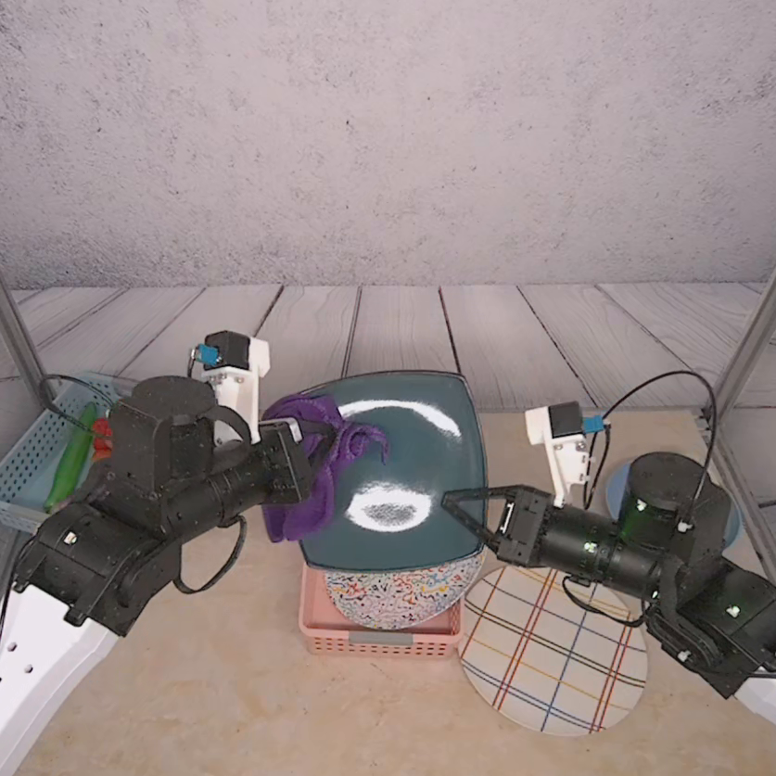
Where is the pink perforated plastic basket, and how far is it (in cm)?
(324, 626), 97.0 cm
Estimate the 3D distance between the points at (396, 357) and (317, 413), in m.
0.568
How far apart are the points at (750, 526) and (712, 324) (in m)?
0.329
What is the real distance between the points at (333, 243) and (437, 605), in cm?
54.1
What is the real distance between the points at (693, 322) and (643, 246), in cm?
18.4
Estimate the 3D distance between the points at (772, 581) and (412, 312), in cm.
67.6
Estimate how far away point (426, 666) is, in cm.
92.8
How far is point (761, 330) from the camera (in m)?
1.109
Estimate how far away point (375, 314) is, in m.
1.121
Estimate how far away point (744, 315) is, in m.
1.124
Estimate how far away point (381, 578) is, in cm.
97.8
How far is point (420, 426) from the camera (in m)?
0.660
